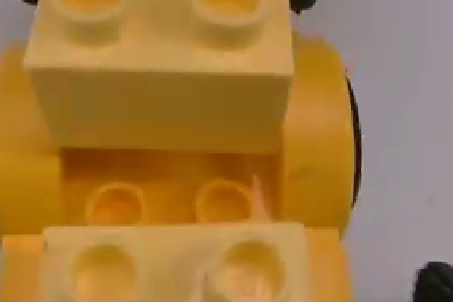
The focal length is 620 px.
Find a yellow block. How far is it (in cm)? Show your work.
Position in the image: (161, 43)
Edge pixels: (35, 13), (289, 21)
Size in the image = sqrt((289 - 35)^2 + (21 - 13)^2) = 254 px
True size: about 3.2 cm
Distance = focal length * true size / size in the image = 620 * 3.2 / 254 = 7.8 cm
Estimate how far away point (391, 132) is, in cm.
12.9
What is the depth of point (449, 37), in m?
0.144
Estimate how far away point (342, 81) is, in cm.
9.6
